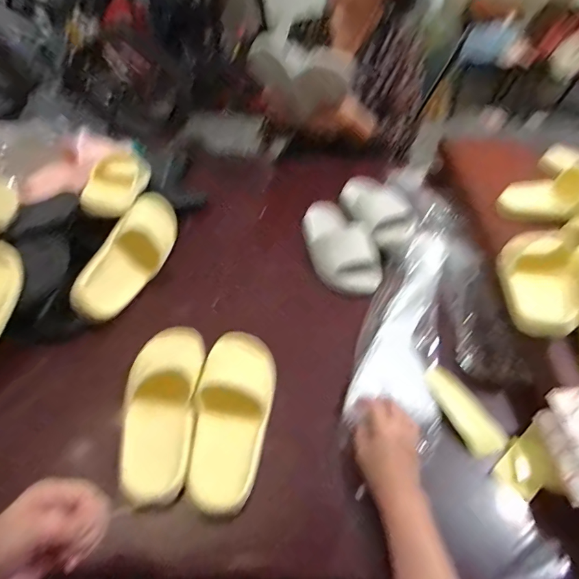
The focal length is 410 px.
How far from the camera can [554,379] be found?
587 millimetres

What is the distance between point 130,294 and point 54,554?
0.436 m

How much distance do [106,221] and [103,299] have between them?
0.484 ft

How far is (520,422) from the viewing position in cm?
59.3

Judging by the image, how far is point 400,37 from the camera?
1.136 meters

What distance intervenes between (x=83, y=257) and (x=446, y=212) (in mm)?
739

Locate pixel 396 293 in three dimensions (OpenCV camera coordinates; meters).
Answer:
(0.195, 0.006, 0.738)

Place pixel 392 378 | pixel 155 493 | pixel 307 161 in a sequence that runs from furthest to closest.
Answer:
1. pixel 307 161
2. pixel 392 378
3. pixel 155 493

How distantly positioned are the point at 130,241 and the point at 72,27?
7.535 ft

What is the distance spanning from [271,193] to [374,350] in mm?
768

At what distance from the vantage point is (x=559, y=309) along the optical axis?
0.577 m

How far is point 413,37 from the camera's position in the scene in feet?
3.707

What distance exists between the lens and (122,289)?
0.690 meters

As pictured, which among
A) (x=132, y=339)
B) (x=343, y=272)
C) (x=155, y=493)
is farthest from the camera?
(x=343, y=272)

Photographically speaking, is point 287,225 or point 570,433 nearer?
point 570,433

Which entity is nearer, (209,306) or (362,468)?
(362,468)

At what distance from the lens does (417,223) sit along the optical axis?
834 millimetres

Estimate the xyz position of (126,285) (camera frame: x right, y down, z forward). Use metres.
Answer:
(-0.279, -0.007, 0.695)

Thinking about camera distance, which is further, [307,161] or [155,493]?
[307,161]

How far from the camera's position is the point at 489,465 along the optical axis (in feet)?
1.768

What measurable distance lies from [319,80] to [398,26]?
345 millimetres

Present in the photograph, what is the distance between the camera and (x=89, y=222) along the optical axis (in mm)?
701

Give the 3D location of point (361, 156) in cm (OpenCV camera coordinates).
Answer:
(20.7, -38.0, 116.2)
